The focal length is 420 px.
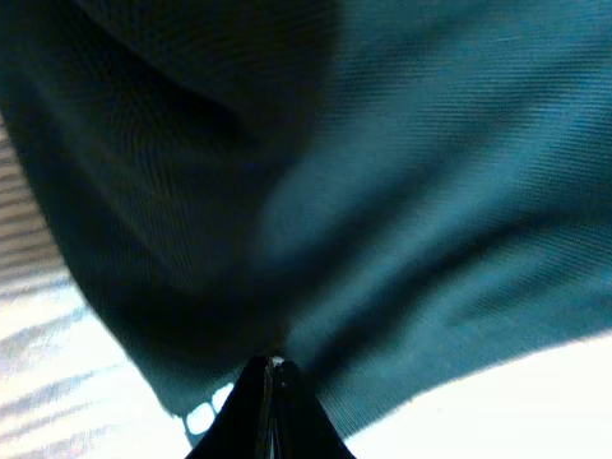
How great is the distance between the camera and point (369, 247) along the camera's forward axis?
97 mm

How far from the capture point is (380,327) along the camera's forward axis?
108 mm

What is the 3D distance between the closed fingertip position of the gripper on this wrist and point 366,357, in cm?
2.9

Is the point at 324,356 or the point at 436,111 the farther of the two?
the point at 324,356

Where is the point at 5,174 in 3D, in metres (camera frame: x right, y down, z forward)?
(-0.053, -0.010, 0.069)

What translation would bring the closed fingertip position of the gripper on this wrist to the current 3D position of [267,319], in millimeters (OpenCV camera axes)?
(-2, -12, 7)

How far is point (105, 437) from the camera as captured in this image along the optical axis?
10.9 centimetres

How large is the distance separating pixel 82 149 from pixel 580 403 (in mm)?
178

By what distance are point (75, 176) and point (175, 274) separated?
0.029m

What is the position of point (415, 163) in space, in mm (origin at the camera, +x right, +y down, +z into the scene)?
(23, -14, 90)

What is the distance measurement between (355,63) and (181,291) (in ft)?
0.198

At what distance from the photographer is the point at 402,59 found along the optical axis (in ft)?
0.253

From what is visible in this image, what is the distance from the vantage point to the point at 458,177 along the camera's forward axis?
9.3 cm

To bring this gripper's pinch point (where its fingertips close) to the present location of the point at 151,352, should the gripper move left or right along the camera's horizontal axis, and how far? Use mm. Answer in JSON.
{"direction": "left", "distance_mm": 29}

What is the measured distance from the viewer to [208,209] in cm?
8.3

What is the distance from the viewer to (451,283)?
0.104m

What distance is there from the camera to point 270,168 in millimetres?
83

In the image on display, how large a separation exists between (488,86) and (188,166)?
60mm

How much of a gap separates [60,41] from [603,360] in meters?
0.174

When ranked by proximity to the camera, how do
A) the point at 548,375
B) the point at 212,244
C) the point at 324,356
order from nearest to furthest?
the point at 212,244 → the point at 324,356 → the point at 548,375

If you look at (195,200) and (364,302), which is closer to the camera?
(195,200)

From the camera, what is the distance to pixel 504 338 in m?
0.114

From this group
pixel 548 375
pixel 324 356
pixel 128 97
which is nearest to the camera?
pixel 128 97

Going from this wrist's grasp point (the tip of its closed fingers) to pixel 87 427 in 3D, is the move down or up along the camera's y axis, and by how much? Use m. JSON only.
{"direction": "down", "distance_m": 0.019}

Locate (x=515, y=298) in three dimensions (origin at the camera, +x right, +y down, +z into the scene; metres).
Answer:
(0.052, 0.017, 0.108)
